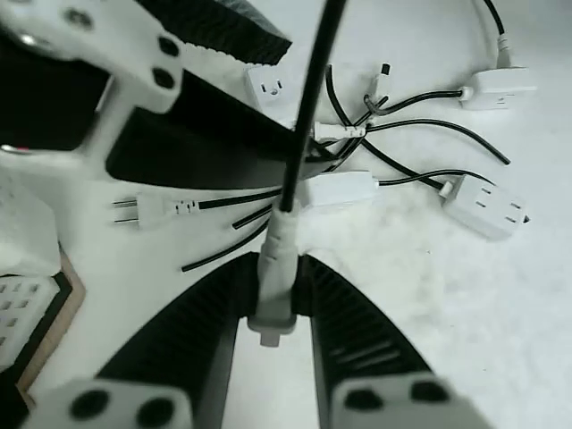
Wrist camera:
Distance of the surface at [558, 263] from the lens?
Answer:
Roughly 29.6 cm.
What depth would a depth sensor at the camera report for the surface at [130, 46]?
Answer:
Roughly 8.1 cm.
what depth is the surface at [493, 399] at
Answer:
Roughly 25.5 cm.
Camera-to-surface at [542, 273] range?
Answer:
Roughly 29.1 cm.
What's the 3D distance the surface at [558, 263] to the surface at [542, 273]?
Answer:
Roughly 1.6 cm.
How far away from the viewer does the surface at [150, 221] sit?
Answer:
Roughly 26.1 cm.
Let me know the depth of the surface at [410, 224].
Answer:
Roughly 29.0 cm.
